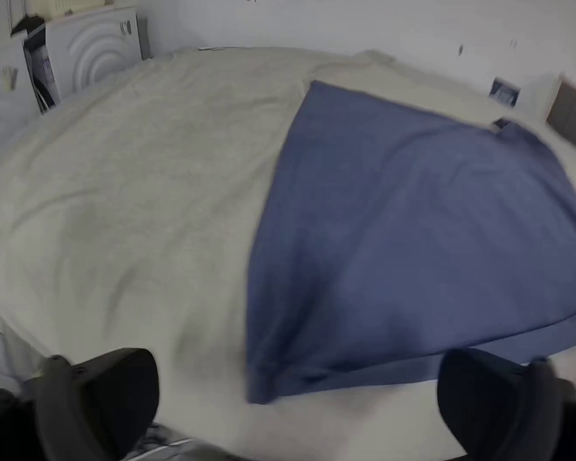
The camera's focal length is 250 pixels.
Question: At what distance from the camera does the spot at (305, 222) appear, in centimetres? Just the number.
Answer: 20.1

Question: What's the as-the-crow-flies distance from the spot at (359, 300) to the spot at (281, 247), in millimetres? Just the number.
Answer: 68

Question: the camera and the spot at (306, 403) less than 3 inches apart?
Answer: No.

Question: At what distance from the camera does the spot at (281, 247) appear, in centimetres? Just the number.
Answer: 18.4

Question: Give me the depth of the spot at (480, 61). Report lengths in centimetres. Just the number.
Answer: 73.3

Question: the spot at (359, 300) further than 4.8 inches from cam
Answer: Yes.

